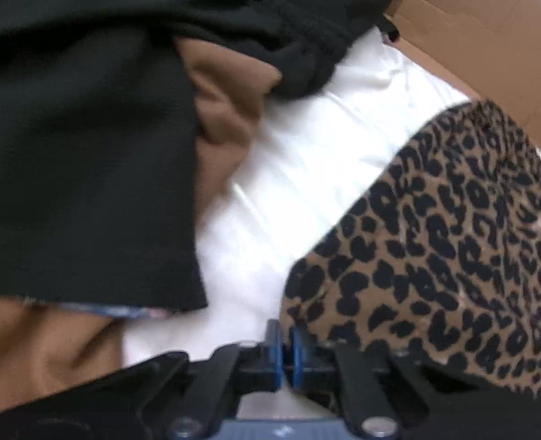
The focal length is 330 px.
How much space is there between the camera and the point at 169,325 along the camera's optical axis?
0.522ft

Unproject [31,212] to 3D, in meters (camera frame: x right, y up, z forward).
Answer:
(-0.109, 0.006, 0.121)

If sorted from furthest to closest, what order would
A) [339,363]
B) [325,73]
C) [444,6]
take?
[444,6], [325,73], [339,363]

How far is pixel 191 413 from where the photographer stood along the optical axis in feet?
0.195

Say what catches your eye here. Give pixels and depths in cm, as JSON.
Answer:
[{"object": "brown garment", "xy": [224, 115], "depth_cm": 16.4}, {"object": "leopard-print garment", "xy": [488, 249], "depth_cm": 21.2}]

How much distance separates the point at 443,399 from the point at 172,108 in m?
0.164

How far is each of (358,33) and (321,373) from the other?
321 mm

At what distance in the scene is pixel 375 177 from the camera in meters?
0.235

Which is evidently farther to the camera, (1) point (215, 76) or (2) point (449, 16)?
(2) point (449, 16)

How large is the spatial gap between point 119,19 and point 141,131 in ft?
0.213

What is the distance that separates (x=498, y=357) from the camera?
0.176 metres

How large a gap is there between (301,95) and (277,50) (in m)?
0.045

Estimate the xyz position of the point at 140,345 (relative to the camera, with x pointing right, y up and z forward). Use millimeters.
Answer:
(-68, -63, 150)

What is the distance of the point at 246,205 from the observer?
7.82 inches

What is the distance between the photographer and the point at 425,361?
8.2 cm

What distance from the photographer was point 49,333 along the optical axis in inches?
4.84

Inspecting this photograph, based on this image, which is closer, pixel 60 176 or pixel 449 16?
pixel 60 176

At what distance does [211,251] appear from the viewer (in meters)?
0.182
